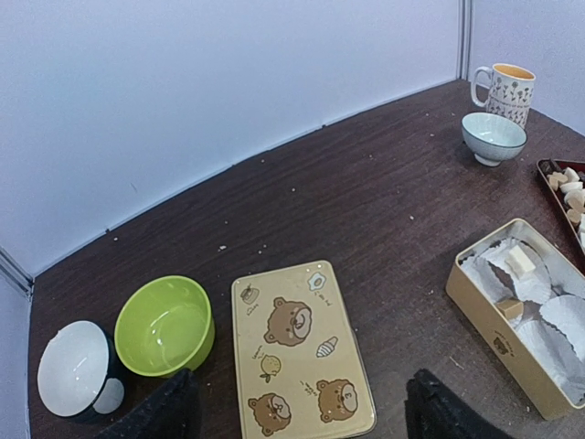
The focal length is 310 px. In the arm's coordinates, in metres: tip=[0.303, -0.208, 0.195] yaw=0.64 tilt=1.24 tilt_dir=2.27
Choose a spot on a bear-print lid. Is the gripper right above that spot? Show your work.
Bear-print lid: pixel (303, 388)
Going straight down, the gripper lands: below the image
Error right in the image ≈ -0.028 m
Error up in the image ≈ 0.051 m
Image right, in the arm's axes = (cos(yaw), sin(yaw)) = (cos(0.64), sin(0.64)) = (0.802, 0.597)
Image up, in the arm's axes = (-sin(yaw), cos(yaw)) = (-0.597, 0.802)
Move = error right × image right + error up × image up = -0.028 × (0.802, 0.597) + 0.051 × (-0.597, 0.802) = (-0.053, 0.024) m
Goal = tip + move = (0.303, -0.208) + (-0.053, 0.024) = (0.250, -0.184) m
Distance to move = √((-0.053)² + 0.024²) = 0.058 m
Lined up (within 0.02 m)? 0.058 ≥ 0.02, so no
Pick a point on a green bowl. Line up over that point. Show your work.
Green bowl: pixel (165, 328)
Going straight down, the gripper lands: below the image
Error right in the image ≈ -0.184 m
Error up in the image ≈ 0.116 m
Image right, in the arm's axes = (cos(yaw), sin(yaw)) = (cos(0.64), sin(0.64)) = (0.802, 0.597)
Image up, in the arm's axes = (-sin(yaw), cos(yaw)) = (-0.597, 0.802)
Move = error right × image right + error up × image up = -0.184 × (0.802, 0.597) + 0.116 × (-0.597, 0.802) = (-0.217, -0.017) m
Goal = tip + move = (0.303, -0.208) + (-0.217, -0.017) = (0.086, -0.225) m
Distance to move = √((-0.217)² + (-0.017)²) = 0.218 m
Lined up before the move (within 0.02 m)? 0.218 ≥ 0.02, so no
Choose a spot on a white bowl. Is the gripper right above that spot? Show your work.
White bowl: pixel (492, 148)
Going straight down, the gripper lands: below the image
Error right in the image ≈ 0.260 m
Error up in the image ≈ 0.329 m
Image right, in the arm's axes = (cos(yaw), sin(yaw)) = (cos(0.64), sin(0.64)) = (0.802, 0.597)
Image up, in the arm's axes = (-sin(yaw), cos(yaw)) = (-0.597, 0.802)
Move = error right × image right + error up × image up = 0.260 × (0.802, 0.597) + 0.329 × (-0.597, 0.802) = (0.012, 0.419) m
Goal = tip + move = (0.303, -0.208) + (0.012, 0.419) = (0.315, 0.211) m
Distance to move = √(0.012² + 0.419²) = 0.419 m
Lined up (within 0.02 m)? 0.419 ≥ 0.02, so no
